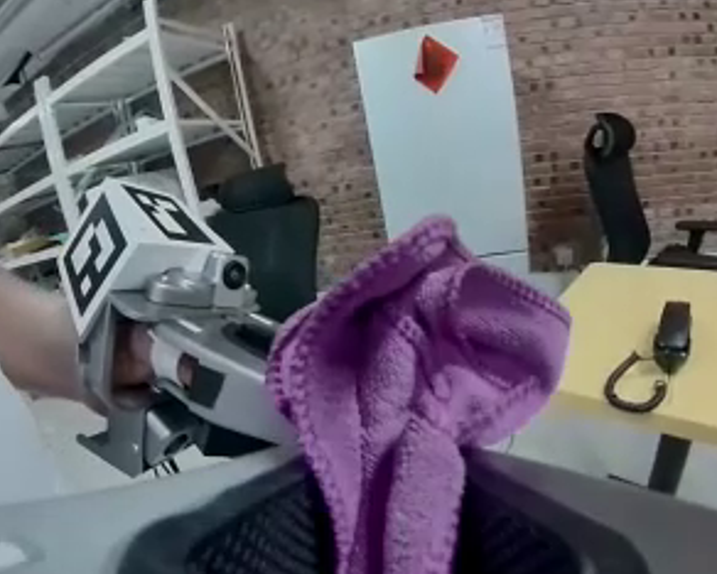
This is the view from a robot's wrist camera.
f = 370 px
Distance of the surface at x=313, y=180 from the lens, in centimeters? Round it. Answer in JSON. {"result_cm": 197}
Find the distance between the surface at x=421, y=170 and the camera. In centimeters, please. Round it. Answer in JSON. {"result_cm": 122}
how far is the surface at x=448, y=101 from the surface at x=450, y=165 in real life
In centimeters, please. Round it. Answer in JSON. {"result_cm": 21}
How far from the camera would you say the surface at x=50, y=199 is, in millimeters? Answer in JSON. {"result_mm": 2596}
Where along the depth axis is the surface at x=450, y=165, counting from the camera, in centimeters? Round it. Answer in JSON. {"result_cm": 118}
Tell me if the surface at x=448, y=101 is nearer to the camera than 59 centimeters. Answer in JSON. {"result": false}
